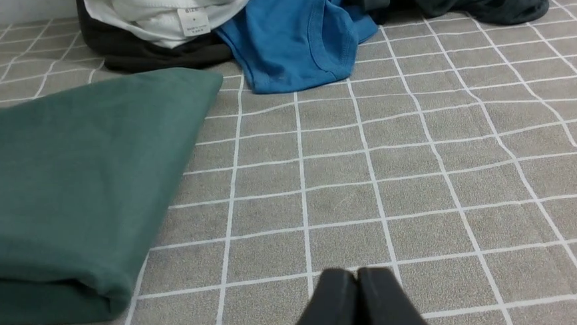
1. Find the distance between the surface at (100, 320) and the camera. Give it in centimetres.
33.5
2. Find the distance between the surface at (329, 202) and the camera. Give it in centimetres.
39.9
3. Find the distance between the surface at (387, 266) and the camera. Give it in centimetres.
34.4
